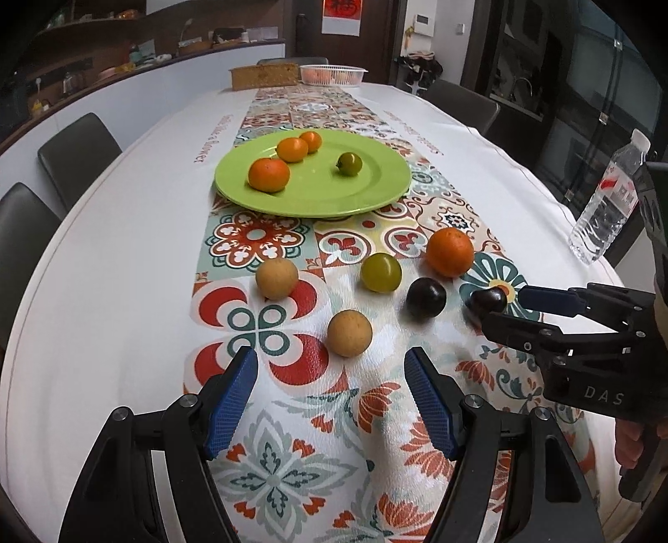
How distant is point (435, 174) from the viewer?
308 millimetres

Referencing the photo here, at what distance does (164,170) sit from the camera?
0.978 feet

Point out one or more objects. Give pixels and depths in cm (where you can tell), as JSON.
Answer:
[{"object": "dark heart-shaped fruit", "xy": [489, 300], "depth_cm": 15.7}, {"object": "water bottle", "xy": [608, 201]}, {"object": "dark plum", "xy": [426, 298], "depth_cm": 15.6}, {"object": "green fruit", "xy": [350, 164], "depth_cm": 25.5}, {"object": "green plate", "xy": [384, 176], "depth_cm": 26.0}]

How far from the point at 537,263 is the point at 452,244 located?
0.147 meters

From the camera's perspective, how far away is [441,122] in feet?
1.743

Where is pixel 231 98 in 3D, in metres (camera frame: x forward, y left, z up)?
(0.617, 0.316, 0.589)

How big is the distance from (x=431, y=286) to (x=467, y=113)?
735 millimetres

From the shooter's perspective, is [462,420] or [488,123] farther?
[488,123]

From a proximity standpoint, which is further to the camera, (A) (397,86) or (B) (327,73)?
(A) (397,86)

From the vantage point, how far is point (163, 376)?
13.0 centimetres

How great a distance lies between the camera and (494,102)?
46.8cm

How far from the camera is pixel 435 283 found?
16.1cm

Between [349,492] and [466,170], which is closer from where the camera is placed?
[349,492]

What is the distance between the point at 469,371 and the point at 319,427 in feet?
0.334

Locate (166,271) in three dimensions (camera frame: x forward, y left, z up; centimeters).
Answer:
(18.2, 13.7, 1.0)

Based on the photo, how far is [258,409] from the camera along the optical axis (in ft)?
0.415

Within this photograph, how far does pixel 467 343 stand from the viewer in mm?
158

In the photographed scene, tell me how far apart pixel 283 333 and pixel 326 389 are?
0.044m
